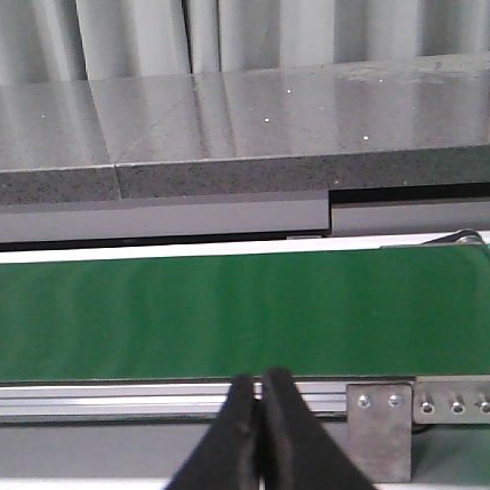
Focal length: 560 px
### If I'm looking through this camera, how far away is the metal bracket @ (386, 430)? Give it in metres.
0.274 m

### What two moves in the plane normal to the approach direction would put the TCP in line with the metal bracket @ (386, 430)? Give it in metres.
right 0.061 m / down 0.102 m

